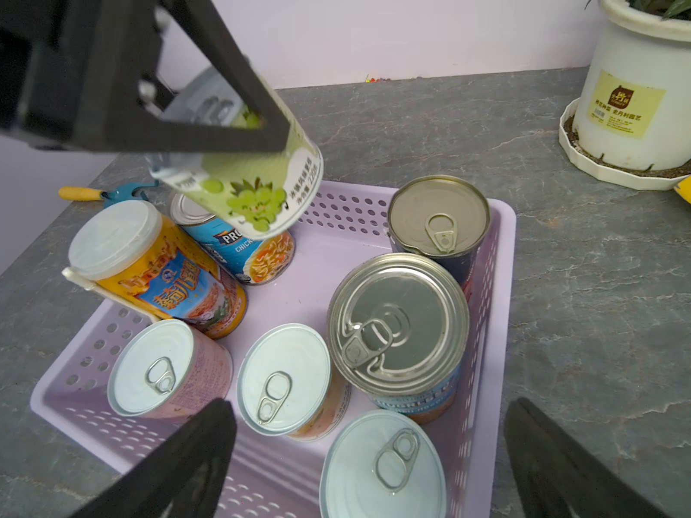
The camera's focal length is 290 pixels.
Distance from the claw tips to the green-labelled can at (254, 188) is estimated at 106 mm.
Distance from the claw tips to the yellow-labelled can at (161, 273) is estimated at 221 mm.
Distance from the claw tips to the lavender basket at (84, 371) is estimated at 307 mm.
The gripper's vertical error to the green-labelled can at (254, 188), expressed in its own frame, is 51 mm up.
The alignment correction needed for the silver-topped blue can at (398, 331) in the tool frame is 18 mm right and 29 mm down.
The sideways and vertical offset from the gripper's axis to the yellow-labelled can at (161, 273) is 168 mm left and 32 mm down.
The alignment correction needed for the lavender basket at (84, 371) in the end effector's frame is 255 mm left and 118 mm down.
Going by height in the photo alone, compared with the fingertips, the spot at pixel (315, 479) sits lower.
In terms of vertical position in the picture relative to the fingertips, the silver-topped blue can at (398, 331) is further up.
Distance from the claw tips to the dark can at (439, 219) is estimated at 148 mm.
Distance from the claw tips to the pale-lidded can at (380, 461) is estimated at 111 mm.
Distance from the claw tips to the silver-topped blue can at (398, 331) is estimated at 80 mm.
